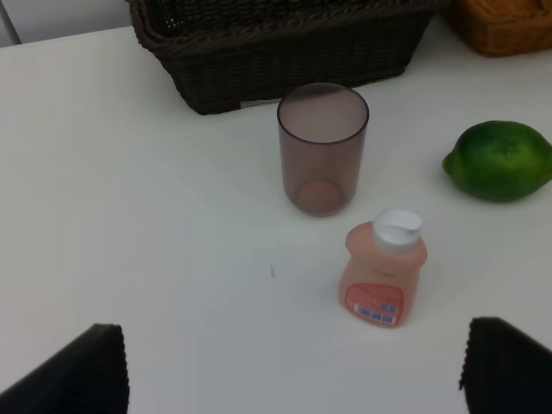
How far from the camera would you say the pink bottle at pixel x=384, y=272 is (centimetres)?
33.1

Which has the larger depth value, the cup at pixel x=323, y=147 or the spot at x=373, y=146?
spot at x=373, y=146

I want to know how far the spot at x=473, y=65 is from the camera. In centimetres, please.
58.8

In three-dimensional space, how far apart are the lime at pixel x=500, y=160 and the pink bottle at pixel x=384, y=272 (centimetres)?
16.3

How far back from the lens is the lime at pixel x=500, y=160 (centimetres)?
42.1

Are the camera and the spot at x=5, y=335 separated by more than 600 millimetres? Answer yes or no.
no

